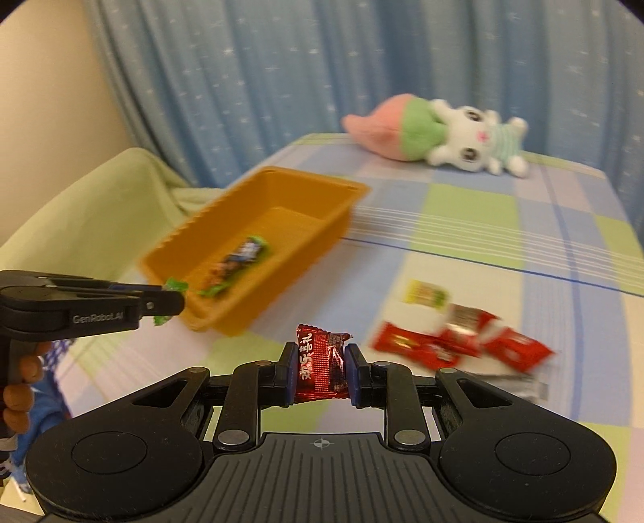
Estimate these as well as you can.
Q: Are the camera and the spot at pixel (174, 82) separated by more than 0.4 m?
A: yep
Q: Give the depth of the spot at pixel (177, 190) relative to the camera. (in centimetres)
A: about 123.2 cm
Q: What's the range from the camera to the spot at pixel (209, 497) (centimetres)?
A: about 3.9 cm
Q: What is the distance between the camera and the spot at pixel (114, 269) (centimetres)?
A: about 109.5 cm
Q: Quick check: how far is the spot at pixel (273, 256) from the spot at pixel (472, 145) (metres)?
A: about 0.379 m
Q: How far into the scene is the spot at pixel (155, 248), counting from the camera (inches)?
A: about 15.1 in
